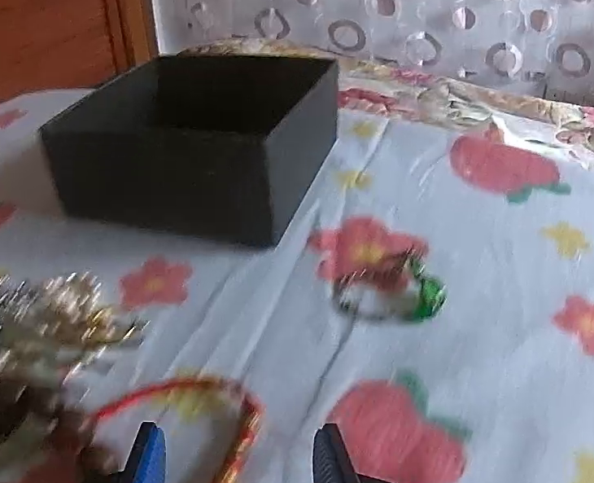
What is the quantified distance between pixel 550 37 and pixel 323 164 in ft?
6.193

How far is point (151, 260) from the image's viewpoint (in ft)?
0.757

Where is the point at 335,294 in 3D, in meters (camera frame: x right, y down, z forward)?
(0.016, 0.022, 0.210)

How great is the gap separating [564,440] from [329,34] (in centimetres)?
210.2

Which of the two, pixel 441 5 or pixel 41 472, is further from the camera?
pixel 441 5

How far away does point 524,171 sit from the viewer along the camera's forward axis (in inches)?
11.95

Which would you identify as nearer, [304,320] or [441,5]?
[304,320]

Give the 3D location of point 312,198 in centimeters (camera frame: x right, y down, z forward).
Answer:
(0.8, -2.3, 27.2)

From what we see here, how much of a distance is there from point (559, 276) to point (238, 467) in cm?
17.4

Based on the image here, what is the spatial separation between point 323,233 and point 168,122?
15.9 cm

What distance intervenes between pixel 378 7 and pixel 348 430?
6.681ft

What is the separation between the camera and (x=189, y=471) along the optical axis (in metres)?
0.144

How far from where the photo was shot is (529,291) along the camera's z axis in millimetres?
212

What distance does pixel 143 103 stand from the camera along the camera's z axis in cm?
31.3

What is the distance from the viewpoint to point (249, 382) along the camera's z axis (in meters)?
0.173

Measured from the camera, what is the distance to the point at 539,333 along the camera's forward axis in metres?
0.191

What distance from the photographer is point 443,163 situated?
1.006ft

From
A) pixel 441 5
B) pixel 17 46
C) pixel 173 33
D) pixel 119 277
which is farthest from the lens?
pixel 173 33

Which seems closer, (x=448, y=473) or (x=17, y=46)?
(x=448, y=473)

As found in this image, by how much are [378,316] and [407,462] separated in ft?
0.218

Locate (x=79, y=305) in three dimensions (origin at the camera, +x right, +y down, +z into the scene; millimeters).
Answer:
(-92, 25, 197)

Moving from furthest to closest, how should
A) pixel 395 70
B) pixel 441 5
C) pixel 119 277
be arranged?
1. pixel 441 5
2. pixel 395 70
3. pixel 119 277

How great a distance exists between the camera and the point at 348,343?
0.618 ft
